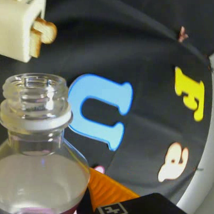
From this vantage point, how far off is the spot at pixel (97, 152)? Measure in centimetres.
69.9 cm
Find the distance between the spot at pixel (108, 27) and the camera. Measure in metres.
0.880 m
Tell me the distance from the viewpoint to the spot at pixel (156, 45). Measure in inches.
40.1 in
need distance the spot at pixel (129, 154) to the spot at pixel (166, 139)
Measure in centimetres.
25.8 cm
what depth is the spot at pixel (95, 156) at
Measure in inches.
27.2 in
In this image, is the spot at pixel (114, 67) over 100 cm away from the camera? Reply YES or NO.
NO
